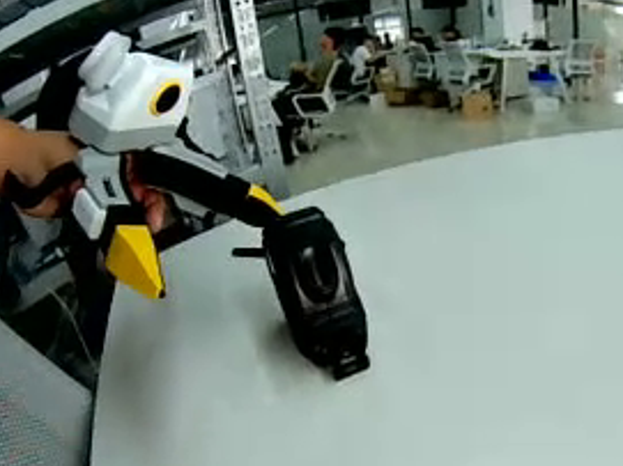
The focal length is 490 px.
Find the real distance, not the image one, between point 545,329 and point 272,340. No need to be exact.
19 cm
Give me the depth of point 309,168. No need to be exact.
364 cm
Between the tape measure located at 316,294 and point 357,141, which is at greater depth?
point 357,141
